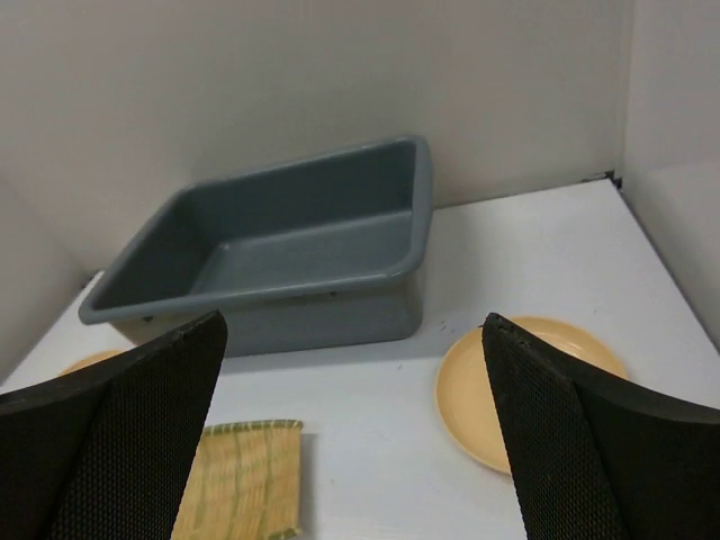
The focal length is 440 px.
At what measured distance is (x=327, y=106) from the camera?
0.747 m

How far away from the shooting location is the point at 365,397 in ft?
1.809

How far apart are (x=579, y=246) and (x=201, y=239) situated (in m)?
0.691

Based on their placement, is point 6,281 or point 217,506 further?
point 6,281

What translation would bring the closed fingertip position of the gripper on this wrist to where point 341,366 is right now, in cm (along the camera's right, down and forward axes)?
(-3.3, 11.6, 45.1)

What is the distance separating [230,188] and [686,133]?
0.724 meters

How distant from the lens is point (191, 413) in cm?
12.2

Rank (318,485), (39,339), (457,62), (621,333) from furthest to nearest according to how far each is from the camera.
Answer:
(39,339) > (457,62) > (621,333) > (318,485)

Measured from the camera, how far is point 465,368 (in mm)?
528

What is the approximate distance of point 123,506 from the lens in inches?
3.52

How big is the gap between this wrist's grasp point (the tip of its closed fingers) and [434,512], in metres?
0.360

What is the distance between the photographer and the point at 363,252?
30.57 inches

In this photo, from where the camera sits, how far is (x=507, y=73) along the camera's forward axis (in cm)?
68.4

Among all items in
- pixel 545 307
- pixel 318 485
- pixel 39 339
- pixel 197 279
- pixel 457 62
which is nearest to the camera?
pixel 318 485

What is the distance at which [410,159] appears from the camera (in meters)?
0.754

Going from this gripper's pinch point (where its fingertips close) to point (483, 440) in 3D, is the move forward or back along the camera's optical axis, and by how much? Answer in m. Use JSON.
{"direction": "forward", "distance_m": 0.310}

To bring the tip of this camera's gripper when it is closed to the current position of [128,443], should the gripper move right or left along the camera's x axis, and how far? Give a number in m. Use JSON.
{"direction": "left", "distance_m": 0.044}

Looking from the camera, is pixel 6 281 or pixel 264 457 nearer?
pixel 264 457

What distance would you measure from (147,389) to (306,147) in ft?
2.453

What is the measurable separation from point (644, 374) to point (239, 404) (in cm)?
49.6

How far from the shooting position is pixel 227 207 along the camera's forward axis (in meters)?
0.874

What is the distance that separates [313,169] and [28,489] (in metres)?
0.768

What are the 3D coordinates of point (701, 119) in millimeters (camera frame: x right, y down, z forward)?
(363, -161, 478)

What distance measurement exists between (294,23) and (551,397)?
712 mm

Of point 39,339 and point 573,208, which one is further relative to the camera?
point 39,339

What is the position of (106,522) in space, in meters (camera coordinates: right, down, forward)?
(-0.051, 0.049, 0.084)

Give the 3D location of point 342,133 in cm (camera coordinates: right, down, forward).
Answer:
(-4.8, -23.5, 77.7)
